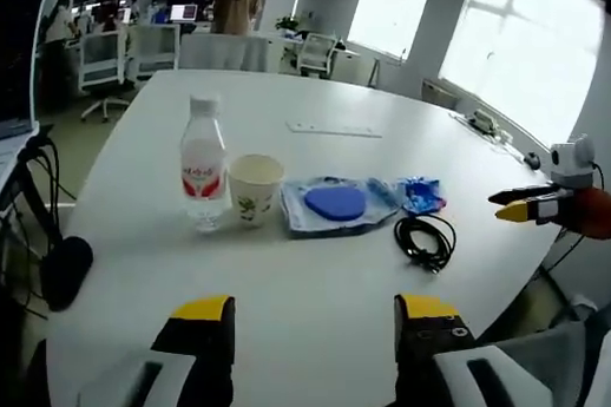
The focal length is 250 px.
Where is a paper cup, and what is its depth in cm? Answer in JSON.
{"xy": [254, 188], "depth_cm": 28.6}
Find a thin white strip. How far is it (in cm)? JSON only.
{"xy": [333, 126], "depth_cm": 68.7}
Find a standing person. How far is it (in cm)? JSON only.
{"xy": [240, 1], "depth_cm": 198.8}
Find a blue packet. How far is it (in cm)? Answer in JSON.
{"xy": [419, 191], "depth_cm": 48.8}
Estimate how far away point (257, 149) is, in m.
0.496
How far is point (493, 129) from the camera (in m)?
1.485
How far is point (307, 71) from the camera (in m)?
3.282
